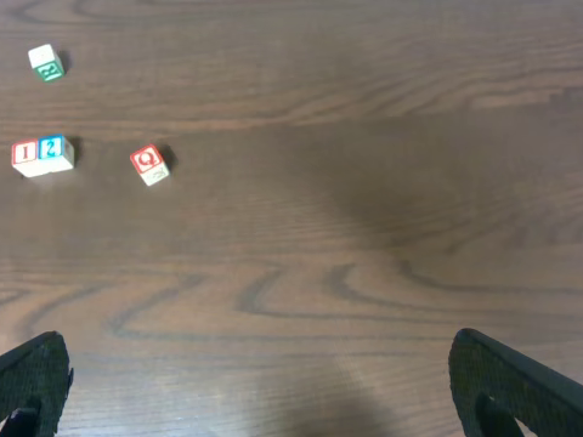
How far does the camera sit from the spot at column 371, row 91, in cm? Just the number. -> 51.1
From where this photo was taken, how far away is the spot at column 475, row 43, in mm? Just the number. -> 544
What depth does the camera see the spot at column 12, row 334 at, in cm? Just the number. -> 38.6
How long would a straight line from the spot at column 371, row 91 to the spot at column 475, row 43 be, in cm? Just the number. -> 16.3
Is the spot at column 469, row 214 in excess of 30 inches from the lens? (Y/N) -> N.
